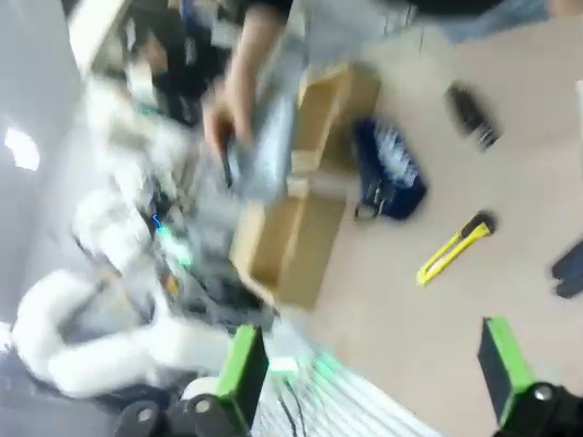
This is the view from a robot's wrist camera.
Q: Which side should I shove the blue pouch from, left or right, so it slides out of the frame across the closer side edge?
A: left
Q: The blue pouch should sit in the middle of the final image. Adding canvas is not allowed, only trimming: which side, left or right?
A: left
